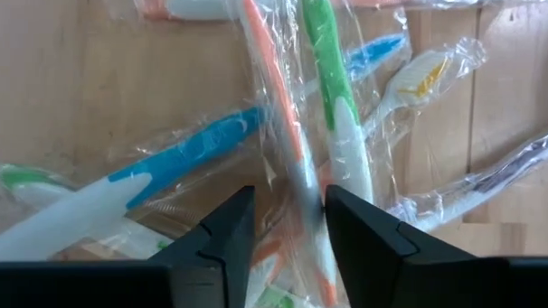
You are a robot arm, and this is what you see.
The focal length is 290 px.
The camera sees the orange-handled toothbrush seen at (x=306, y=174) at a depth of 10.8 cm.
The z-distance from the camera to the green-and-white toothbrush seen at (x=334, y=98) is 11.2 cm.
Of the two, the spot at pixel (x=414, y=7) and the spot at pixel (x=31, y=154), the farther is the spot at pixel (x=414, y=7).
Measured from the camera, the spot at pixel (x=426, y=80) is 14.0 cm away.
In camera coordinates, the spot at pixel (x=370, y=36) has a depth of 13.2 cm.
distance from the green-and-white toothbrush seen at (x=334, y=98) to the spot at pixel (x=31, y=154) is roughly 11.0 cm
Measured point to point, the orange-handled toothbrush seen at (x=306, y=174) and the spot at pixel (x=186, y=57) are 6.4 cm apart.
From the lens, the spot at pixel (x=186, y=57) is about 11.2 cm away.
